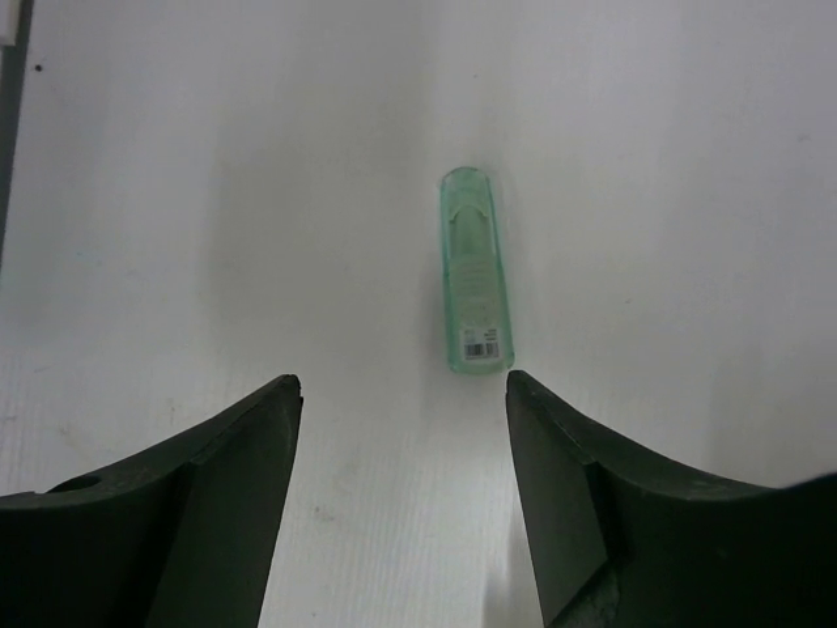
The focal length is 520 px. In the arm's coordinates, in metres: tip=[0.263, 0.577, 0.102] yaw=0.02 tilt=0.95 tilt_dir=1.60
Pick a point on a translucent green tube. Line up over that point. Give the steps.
Translucent green tube: pixel (480, 349)
Where the gripper would land: (412, 375)
Gap right in the picture ≈ 0.027 m
Gap up in the picture ≈ 0.010 m
Picture right, in the arm's axes = (cos(yaw), sin(yaw)) = (cos(0.02), sin(0.02)) = (1.000, 0.020)
Picture up, in the arm's axes = (-sin(yaw), cos(yaw)) = (-0.020, 1.000)
Move = gap right × picture right + gap up × picture up = 0.027 × (1.000, 0.020) + 0.010 × (-0.020, 1.000) = (0.027, 0.011) m
Goal = tip + move = (0.263, 0.577) + (0.027, 0.011) = (0.290, 0.588) m
Distance to move = √(0.027² + 0.011²) = 0.029 m
Lined up before the move (within 0.02 m)? 0.029 ≥ 0.02, so no
